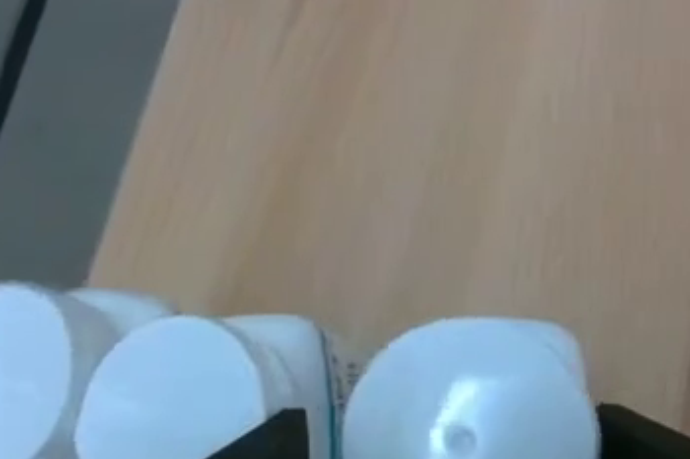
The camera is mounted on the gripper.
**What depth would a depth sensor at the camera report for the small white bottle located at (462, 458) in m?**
Around 0.091 m.

